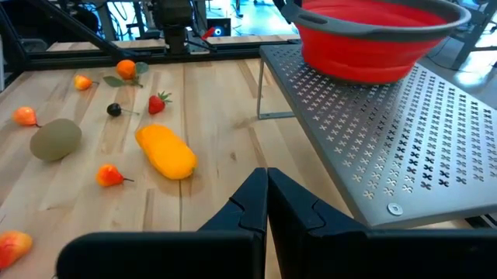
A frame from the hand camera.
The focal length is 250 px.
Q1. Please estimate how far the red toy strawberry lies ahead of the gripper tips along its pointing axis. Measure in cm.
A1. about 36.8 cm

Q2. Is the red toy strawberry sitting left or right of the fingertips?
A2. left

